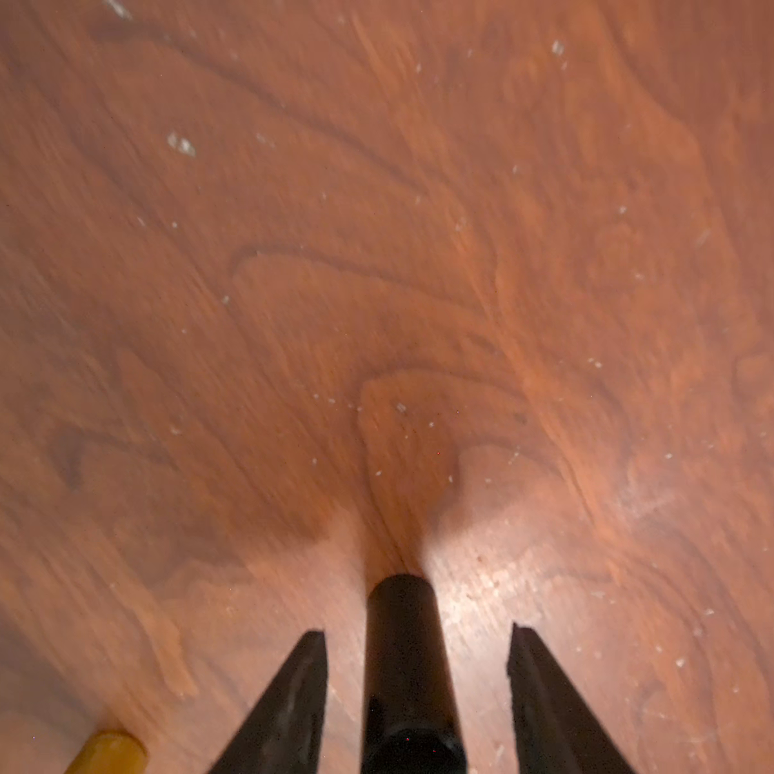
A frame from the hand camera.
Euclidean distance, fingertips → the dark tube seen at 413,740?
1.9 centimetres from the fingertips.

